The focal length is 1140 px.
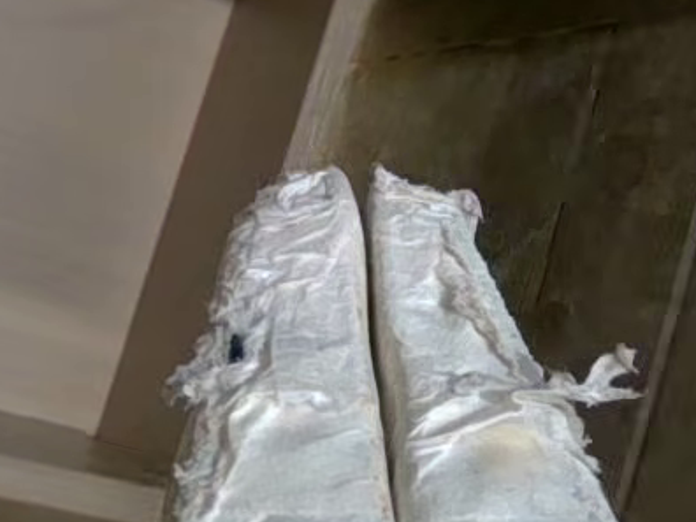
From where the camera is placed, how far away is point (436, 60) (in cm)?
68.7

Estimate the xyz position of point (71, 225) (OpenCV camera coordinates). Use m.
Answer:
(-0.154, -0.019, 0.615)

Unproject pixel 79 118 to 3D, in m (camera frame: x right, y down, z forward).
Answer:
(-0.148, -0.077, 0.611)

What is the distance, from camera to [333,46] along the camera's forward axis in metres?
0.56

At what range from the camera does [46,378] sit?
618 mm

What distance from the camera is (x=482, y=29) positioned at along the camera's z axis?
659mm

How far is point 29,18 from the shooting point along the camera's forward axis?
591 mm

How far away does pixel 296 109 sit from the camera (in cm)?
55.3

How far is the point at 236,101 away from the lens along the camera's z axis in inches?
23.96

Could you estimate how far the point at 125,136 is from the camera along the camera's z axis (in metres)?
0.62

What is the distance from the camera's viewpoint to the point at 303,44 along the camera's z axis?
0.57 metres

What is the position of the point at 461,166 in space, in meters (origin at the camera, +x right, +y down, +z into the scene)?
(0.061, -0.053, 0.643)

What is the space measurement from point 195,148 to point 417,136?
0.449 feet
